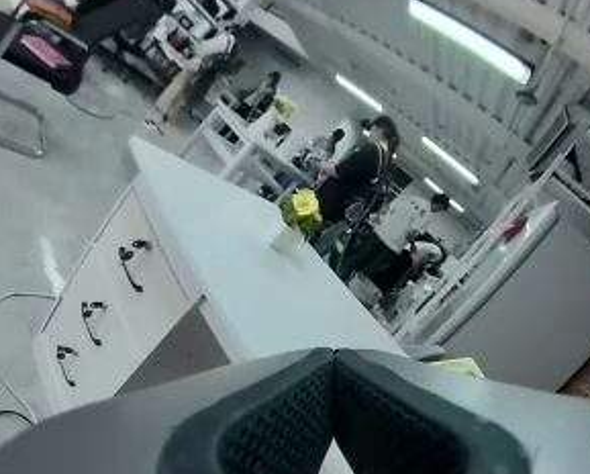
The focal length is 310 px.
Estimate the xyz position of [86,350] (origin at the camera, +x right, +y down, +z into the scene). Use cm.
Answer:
(-48.6, 27.2, 65.5)

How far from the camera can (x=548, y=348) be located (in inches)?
39.83

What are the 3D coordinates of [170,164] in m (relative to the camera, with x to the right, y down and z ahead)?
(-0.276, -0.154, 0.650)

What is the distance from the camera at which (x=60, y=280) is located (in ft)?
3.457

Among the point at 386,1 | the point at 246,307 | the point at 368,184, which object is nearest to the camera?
the point at 246,307

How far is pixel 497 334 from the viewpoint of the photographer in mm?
1099

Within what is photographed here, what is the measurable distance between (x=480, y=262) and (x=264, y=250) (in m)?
1.268

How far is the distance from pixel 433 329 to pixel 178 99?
12.961 ft

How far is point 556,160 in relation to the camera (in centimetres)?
148.2

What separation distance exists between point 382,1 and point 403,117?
6.383ft

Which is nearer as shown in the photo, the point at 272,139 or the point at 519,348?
the point at 519,348

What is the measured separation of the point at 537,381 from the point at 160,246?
1.443m

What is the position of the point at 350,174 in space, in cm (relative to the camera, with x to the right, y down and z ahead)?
(36.2, -41.0, 198.1)

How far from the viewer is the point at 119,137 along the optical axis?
2307 millimetres

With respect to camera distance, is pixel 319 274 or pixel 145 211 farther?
pixel 319 274

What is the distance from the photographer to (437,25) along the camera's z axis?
2126 mm

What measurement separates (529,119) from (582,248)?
2689 millimetres

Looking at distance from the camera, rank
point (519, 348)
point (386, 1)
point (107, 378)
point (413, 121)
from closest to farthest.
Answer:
1. point (107, 378)
2. point (519, 348)
3. point (386, 1)
4. point (413, 121)

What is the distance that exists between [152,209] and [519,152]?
4.254 metres

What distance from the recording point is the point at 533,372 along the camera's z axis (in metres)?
1.026

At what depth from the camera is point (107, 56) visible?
326.2 cm

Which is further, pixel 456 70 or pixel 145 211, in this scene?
pixel 456 70

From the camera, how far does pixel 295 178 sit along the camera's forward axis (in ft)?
8.509
